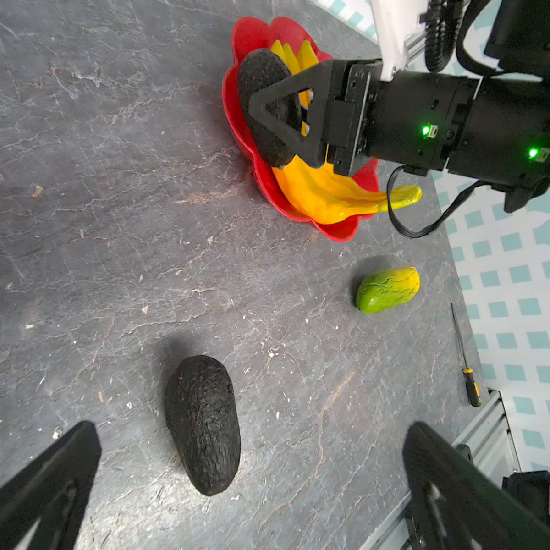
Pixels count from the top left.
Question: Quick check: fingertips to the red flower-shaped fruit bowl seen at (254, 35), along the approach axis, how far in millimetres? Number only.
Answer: 335

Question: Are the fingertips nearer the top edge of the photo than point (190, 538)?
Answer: yes

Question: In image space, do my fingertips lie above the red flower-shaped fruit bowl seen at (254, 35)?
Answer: no

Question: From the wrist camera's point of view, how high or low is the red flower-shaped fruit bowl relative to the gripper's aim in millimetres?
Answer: up: 147

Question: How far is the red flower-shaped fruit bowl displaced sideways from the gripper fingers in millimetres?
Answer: right: 12

